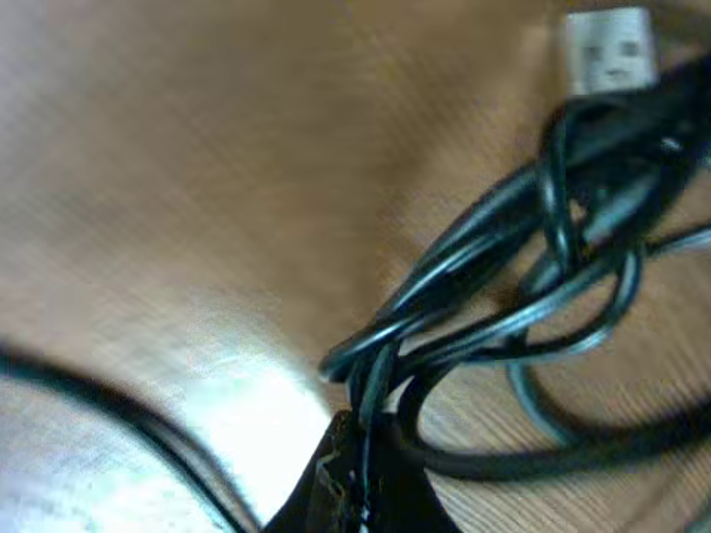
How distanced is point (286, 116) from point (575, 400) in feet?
0.285

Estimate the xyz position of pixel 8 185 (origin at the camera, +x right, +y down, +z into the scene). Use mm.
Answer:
(-51, -12, 72)

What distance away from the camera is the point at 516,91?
2.97 inches

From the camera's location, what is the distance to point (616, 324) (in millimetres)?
98

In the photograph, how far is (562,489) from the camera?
0.387 ft

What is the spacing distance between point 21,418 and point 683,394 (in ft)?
0.462

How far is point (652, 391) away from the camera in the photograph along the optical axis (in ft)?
0.355

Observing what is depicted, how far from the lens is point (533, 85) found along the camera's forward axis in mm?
75

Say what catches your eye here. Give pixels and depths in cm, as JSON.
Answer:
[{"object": "silver USB plug", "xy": [611, 48], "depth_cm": 7.4}]

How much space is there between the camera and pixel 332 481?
0.067m

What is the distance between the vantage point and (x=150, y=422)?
0.309ft

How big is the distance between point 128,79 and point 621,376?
111mm

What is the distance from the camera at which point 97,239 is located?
0.077 m

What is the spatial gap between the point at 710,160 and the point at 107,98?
0.100 metres

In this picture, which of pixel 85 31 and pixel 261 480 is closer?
pixel 85 31

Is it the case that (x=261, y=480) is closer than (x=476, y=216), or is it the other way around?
(x=476, y=216)

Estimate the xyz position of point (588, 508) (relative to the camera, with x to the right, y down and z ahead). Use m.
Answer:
(0.062, 0.064, 0.123)

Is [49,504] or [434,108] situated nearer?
[434,108]
